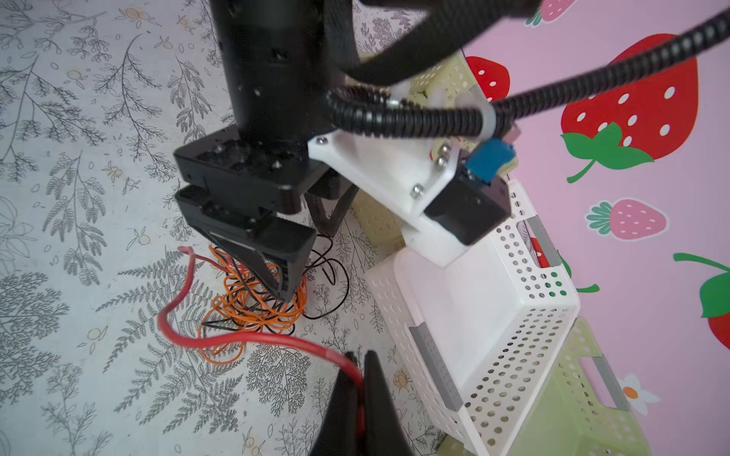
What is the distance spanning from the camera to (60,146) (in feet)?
0.714

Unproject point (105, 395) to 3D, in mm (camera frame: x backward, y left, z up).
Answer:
(-191, 190, -121)

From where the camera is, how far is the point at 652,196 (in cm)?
41.0

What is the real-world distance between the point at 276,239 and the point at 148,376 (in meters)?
0.190

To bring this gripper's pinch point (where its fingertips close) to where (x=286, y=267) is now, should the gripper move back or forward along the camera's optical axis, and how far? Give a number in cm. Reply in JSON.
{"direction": "forward", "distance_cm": 3.2}

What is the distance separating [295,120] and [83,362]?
9.41 inches

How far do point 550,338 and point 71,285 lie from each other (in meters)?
0.520

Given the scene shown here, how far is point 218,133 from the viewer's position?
13.1 cm

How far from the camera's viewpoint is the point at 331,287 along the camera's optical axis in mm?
297

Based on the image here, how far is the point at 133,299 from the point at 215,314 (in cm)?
6.3

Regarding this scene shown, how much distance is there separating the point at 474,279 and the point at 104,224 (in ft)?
1.485

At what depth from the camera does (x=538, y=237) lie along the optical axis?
1.330ft

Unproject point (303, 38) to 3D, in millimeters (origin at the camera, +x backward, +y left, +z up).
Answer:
(-97, 22, 65)

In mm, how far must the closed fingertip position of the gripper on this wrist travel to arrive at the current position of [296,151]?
89

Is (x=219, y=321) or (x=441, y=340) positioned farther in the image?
(x=441, y=340)

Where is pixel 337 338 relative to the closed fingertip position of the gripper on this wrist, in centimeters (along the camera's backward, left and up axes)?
(-19.0, 2.5, -7.1)

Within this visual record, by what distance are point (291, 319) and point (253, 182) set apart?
0.641ft

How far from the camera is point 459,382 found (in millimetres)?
342

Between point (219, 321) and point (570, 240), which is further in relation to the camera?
point (570, 240)

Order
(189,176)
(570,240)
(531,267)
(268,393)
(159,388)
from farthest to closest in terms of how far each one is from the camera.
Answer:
1. (570,240)
2. (531,267)
3. (268,393)
4. (159,388)
5. (189,176)

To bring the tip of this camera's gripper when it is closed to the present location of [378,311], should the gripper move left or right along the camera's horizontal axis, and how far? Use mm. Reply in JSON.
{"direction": "right", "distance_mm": 23}

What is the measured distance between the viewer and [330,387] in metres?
0.267

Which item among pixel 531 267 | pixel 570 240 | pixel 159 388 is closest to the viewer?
pixel 159 388

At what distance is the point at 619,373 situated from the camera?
463mm

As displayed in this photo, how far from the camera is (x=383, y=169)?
0.397ft

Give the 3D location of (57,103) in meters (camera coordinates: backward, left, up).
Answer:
(-0.224, 0.267, 0.097)

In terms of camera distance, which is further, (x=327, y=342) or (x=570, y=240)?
(x=570, y=240)
